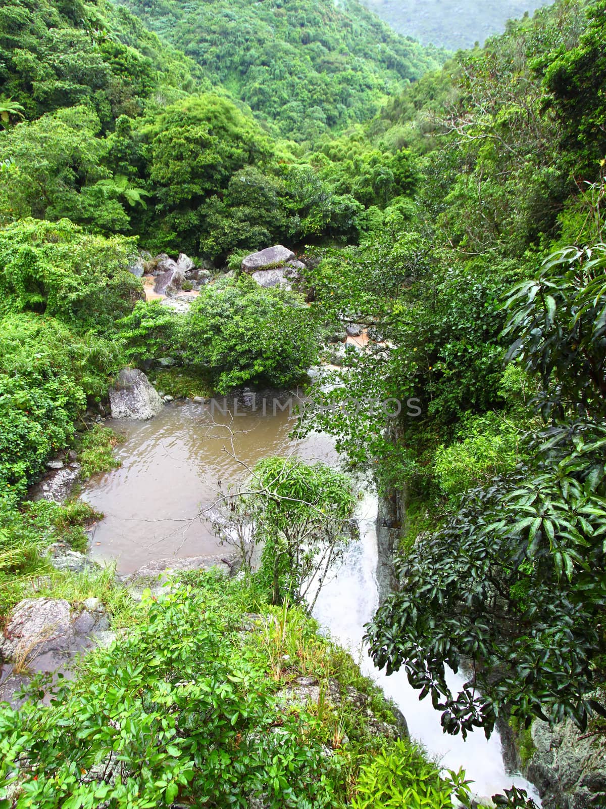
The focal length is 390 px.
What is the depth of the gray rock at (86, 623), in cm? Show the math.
Edges: (84, 610), (84, 634)
True span ≈ 26.2 cm
Span in the image = 634 - 610 = 24 px
Depth = focal length · true span / span in the image = 390 · 26.2 / 24 = 425.8 cm
